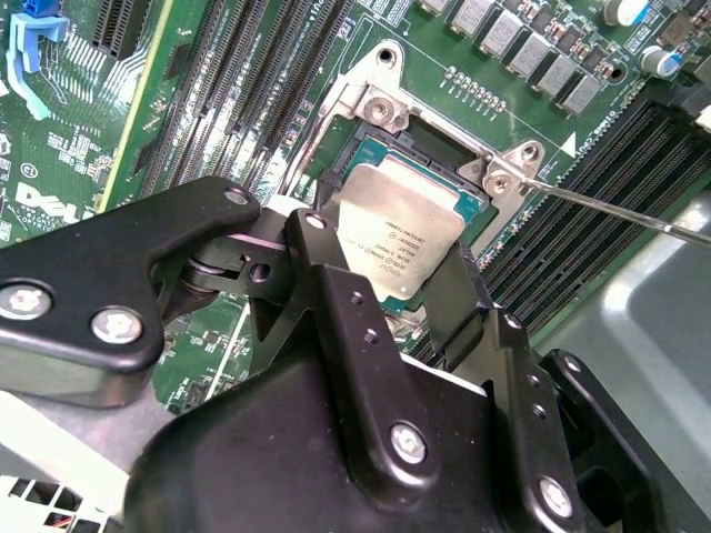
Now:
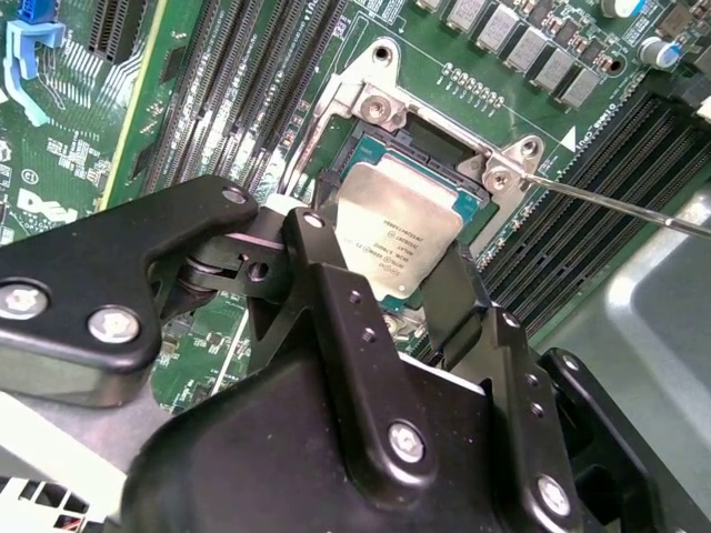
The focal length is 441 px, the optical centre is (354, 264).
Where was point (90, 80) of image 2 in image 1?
[93, 75]
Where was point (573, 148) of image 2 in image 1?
[573, 153]
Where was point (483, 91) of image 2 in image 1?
[486, 95]
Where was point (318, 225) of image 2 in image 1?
[320, 227]
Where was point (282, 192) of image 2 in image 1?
[284, 193]
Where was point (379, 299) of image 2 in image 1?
[381, 300]
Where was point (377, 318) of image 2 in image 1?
[379, 319]
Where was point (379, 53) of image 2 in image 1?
[383, 56]
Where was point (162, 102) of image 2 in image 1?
[165, 99]
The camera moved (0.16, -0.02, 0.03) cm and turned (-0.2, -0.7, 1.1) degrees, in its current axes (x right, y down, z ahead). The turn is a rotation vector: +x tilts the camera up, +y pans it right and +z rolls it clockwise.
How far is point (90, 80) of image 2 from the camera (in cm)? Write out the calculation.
Match in image 1: (93, 75)
Lens distortion: small
Without the rotation = (93, 75) rotated by (0.2, 0.7, -1.1) degrees = (96, 80)
Parallax in x = 96 - 90 = 6 px, too small to triangulate
Estimated depth ≈ 12.7 cm
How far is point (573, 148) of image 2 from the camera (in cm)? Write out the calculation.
Match in image 1: (573, 153)
Lens distortion: small
Without the rotation = (573, 153) rotated by (0.2, 0.7, -1.1) degrees = (578, 146)
Parallax in x = 578 - 573 = 5 px, too small to triangulate
Estimated depth ≈ 14.3 cm
